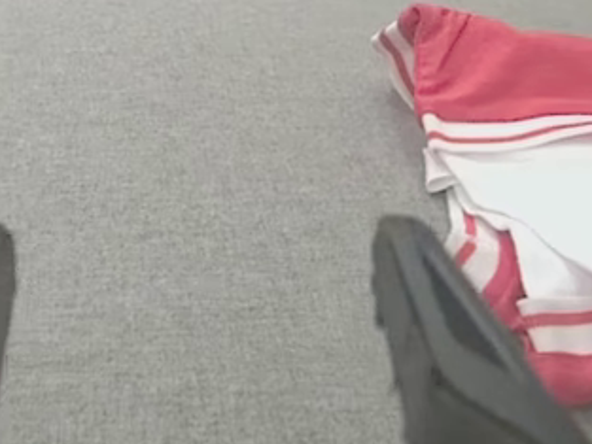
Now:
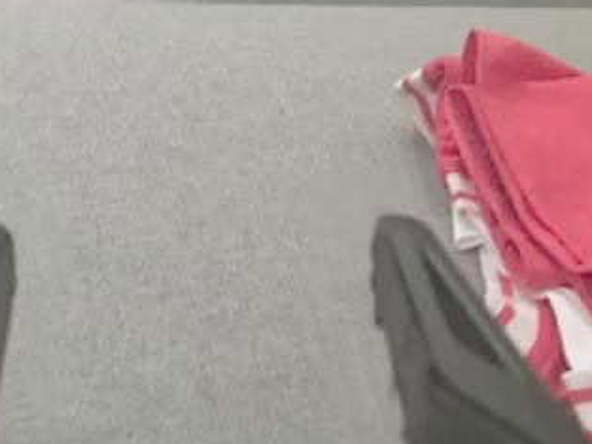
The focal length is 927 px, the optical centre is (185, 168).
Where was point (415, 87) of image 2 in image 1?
[392, 49]
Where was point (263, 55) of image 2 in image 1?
[246, 20]
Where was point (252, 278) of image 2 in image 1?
[229, 220]
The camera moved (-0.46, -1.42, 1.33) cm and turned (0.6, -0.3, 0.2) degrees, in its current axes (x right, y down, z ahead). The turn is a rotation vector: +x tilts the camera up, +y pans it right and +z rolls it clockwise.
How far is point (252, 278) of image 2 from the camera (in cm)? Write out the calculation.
Match in image 1: (229, 220)
Lens distortion: small
With the camera's turn undone = (229, 220) rotated by (-0.6, 0.3, -0.2) degrees = (234, 230)
Parallax in y = 230 − 278 = -48 px
Pixels from centre = 230 − 168 = 62 px
Depth = (focal length × move down − pixels from centre × move ahead) / parallax = (927 × (-1.42) − 62 × 1.33) / (-48) = (-1316.34 − 82.46) / (-48) = -1398.8 / (-48) = 29.1 cm
